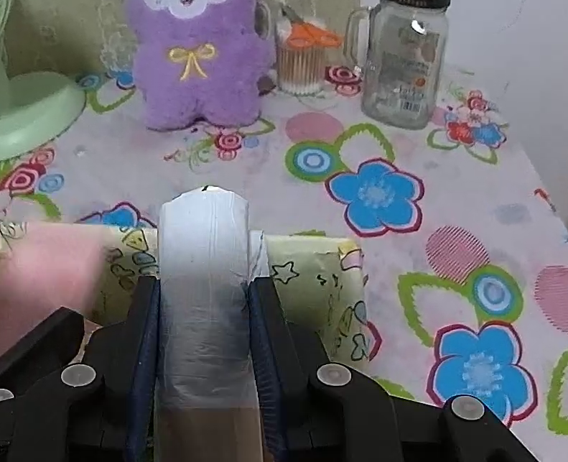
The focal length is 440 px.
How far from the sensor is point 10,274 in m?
0.207

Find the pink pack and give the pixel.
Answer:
(49, 277)

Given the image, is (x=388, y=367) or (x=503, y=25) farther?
(x=503, y=25)

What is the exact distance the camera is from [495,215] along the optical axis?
350mm

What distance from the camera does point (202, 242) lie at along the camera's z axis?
0.119m

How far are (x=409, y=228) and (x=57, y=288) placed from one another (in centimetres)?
25.5

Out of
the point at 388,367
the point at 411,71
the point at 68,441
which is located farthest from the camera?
the point at 411,71

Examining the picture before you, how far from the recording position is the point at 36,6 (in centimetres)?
43.8

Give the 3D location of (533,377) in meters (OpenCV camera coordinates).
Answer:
(0.171, 0.101, 0.252)

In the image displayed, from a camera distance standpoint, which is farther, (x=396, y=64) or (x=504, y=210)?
(x=396, y=64)

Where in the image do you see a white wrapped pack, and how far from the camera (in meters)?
(205,248), 0.119 meters

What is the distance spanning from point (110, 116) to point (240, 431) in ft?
1.390

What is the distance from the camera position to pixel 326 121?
43.5cm

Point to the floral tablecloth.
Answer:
(380, 191)

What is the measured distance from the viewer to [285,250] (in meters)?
0.205

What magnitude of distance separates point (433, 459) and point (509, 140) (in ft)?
1.411

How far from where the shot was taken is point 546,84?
21.24 inches

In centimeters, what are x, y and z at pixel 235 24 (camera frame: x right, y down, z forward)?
(-4.1, -19.4, 38.3)

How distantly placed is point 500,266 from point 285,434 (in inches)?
11.57

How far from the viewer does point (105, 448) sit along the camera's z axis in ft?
0.212
